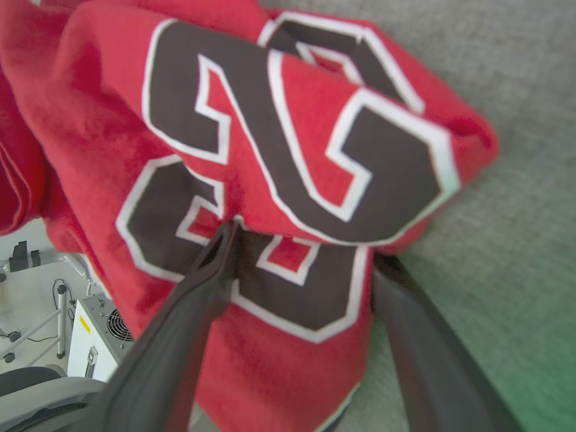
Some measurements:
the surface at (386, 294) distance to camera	76 mm
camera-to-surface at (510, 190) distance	56 mm
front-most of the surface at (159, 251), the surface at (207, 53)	the surface at (207, 53)
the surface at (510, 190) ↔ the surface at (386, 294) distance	37 mm
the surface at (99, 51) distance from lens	99 mm
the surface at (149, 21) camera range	81 mm
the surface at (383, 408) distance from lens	95 mm
